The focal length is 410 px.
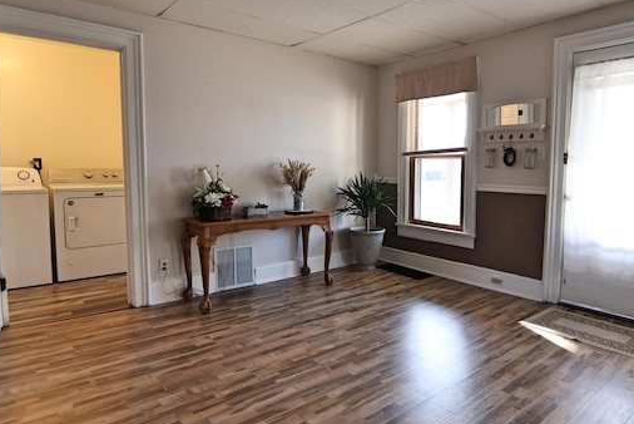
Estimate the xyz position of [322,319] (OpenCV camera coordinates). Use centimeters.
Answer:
(5, 83, 320)

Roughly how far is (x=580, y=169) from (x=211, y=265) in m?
3.30

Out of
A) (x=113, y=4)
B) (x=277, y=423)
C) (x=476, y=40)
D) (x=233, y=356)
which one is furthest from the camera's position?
(x=476, y=40)

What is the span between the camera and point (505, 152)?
143 inches

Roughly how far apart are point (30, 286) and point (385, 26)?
414cm

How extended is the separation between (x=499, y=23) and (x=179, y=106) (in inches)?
112

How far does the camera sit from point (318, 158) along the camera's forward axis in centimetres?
449

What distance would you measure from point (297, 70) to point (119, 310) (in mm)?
2783

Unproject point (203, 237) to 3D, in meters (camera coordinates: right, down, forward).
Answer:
(-0.91, 0.20, 3.38)

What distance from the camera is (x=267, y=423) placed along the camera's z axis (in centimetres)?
195

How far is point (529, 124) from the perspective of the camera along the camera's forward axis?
11.2 ft

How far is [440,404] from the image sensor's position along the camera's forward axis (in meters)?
2.05

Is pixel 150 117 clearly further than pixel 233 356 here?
Yes

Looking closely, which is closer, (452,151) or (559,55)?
(559,55)

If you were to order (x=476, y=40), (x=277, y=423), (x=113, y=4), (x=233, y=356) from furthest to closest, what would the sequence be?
(x=476, y=40), (x=113, y=4), (x=233, y=356), (x=277, y=423)

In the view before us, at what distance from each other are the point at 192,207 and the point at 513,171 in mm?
2951

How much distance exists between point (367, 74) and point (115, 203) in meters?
3.19

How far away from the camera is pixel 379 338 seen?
9.33ft

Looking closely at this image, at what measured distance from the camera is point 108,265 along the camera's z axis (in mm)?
4536

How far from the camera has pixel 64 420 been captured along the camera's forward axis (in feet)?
6.62

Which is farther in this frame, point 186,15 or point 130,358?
point 186,15

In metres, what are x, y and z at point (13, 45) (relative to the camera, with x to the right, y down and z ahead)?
(-3.20, -1.76, 4.44)

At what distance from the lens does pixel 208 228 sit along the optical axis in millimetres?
3366
